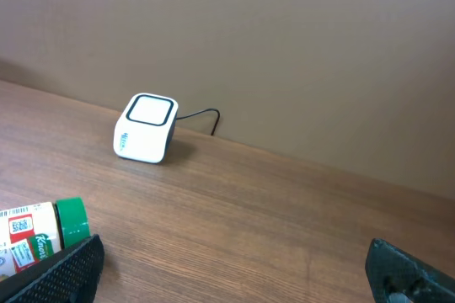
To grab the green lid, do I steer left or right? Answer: left
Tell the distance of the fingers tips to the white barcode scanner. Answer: 41.5cm
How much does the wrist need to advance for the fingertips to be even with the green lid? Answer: 13.8cm
